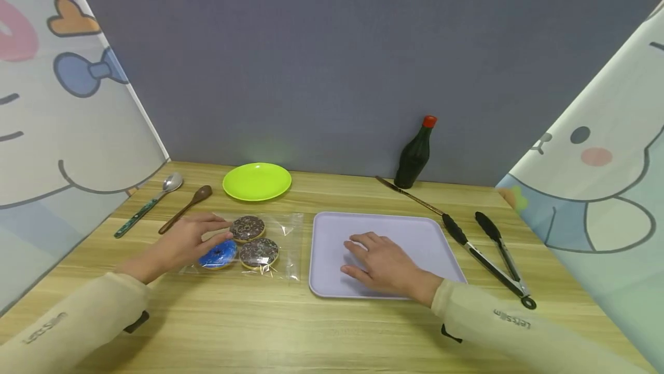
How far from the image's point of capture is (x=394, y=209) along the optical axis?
0.60 m

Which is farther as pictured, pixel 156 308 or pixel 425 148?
pixel 425 148

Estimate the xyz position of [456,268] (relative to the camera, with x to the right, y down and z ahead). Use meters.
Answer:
(0.248, 0.183, 0.473)

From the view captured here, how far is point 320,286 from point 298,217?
18.3 centimetres

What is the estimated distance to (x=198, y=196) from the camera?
1.841ft

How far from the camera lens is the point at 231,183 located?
1.912ft

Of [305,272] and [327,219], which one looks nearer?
[305,272]

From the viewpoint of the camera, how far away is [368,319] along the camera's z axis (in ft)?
1.27

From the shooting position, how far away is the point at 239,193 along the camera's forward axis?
573mm

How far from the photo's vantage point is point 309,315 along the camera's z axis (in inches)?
15.10

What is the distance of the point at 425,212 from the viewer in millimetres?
605

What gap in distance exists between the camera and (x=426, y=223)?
0.56m

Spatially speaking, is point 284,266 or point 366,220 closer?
point 284,266

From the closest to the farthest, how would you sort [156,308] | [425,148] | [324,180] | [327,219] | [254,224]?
1. [156,308]
2. [254,224]
3. [327,219]
4. [425,148]
5. [324,180]

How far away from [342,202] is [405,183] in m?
0.21

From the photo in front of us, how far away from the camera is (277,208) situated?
56.6 cm

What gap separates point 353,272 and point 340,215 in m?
0.19

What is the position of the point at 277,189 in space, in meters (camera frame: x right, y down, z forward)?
(-0.144, 0.008, 0.597)

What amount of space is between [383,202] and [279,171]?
0.955 ft

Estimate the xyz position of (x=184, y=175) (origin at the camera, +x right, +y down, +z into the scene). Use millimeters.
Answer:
(-409, -33, 638)

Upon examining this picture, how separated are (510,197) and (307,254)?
63.7 cm

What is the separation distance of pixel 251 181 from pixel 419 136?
1.457 feet

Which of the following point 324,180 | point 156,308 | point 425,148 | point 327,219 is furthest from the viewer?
point 324,180
